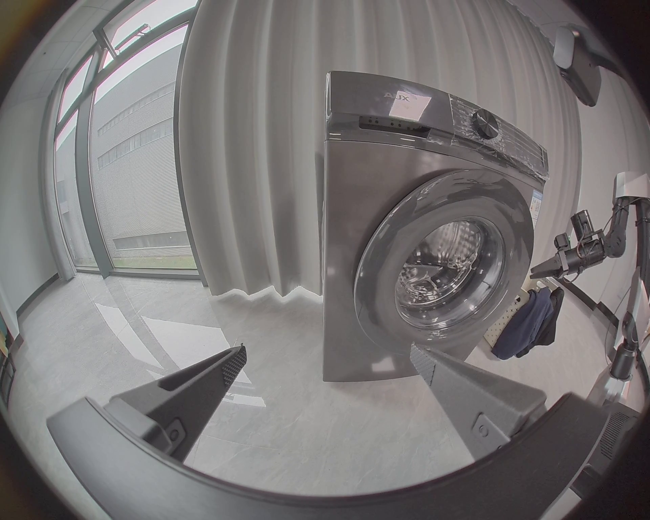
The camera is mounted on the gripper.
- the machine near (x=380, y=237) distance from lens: 273 mm.
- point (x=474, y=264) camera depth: 406 mm.
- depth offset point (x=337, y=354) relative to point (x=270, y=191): -259 mm.
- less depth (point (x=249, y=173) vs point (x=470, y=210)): Point (x=470, y=210).
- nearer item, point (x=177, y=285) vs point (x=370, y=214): Point (x=370, y=214).
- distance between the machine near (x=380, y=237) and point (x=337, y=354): 362 mm.
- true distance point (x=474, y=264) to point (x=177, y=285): 1641 mm.
